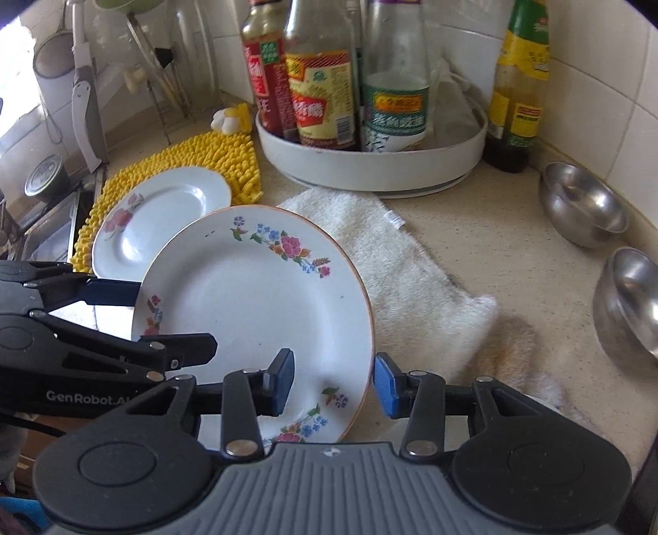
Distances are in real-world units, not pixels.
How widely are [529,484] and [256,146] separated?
43.3 cm

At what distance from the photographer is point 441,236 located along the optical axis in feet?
0.871

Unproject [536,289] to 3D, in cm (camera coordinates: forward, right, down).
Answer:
(22.3, 17.7, 0.4)

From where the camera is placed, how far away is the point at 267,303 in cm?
17.0

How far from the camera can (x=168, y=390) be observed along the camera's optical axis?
7.8 cm

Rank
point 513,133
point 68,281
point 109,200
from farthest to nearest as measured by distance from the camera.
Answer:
point 109,200
point 513,133
point 68,281

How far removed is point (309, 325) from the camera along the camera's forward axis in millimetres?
161

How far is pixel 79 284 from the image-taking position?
0.515 feet

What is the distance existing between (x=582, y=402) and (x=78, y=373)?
0.296m

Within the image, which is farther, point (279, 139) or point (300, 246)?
point (279, 139)

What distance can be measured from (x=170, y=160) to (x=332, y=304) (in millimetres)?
384

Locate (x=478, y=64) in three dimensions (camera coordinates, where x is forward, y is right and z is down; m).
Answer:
(0.319, 0.212, -0.317)

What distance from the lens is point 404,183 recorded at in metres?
0.278

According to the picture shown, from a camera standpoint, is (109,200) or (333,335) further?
(109,200)

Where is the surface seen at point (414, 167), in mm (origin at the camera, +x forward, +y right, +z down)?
(264, 78, -109)

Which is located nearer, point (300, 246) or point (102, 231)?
point (300, 246)

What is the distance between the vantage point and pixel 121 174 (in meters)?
0.376

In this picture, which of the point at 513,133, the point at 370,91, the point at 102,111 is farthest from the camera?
the point at 102,111

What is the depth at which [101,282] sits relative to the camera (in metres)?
0.172

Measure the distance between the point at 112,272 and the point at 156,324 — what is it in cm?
13.1

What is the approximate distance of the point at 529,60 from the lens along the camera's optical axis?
0.205 meters

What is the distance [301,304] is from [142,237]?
22.8cm

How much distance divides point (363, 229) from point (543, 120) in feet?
1.002
